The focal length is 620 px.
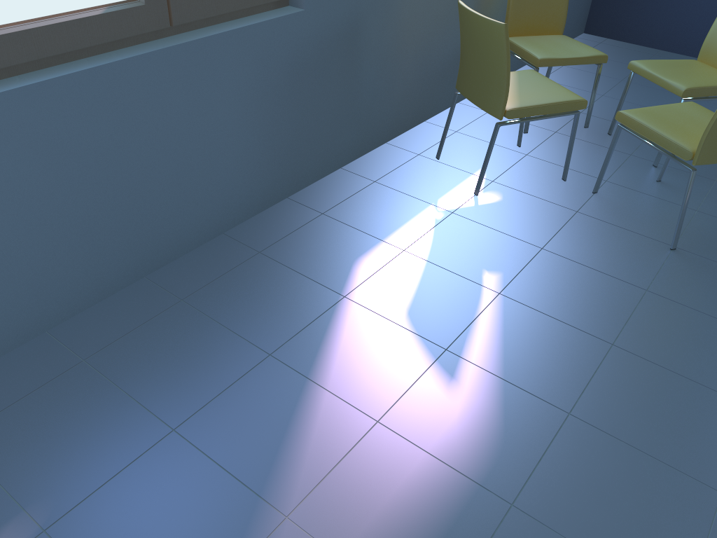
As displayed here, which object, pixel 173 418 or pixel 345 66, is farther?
pixel 345 66

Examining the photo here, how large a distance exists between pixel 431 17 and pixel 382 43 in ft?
1.29

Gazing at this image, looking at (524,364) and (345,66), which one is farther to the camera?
(345,66)

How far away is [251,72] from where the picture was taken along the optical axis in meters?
2.11

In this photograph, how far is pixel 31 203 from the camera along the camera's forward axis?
165 cm

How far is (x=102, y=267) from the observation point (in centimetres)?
192

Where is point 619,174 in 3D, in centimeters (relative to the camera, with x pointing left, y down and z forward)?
(-120, -43, 285)

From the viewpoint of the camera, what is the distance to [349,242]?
90.7 inches

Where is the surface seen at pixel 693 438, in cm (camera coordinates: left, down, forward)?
(-88, 45, 164)

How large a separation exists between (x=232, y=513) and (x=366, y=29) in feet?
6.31

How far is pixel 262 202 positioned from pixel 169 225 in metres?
0.45

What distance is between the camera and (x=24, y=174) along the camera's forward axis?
1604 millimetres

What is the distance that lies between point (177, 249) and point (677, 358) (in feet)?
5.42

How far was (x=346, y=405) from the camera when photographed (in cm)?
167

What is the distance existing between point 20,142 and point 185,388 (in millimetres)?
759

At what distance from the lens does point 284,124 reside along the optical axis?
2353mm

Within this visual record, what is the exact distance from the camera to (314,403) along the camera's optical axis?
1676 mm

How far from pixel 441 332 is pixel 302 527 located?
0.76m

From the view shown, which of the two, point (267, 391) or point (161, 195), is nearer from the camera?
point (267, 391)

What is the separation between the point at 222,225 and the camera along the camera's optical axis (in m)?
2.29

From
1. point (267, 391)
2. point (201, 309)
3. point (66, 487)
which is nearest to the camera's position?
point (66, 487)

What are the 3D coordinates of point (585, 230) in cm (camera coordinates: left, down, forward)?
(-89, -15, 245)

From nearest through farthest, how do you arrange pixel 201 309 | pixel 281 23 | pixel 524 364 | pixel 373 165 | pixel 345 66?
1. pixel 524 364
2. pixel 201 309
3. pixel 281 23
4. pixel 345 66
5. pixel 373 165
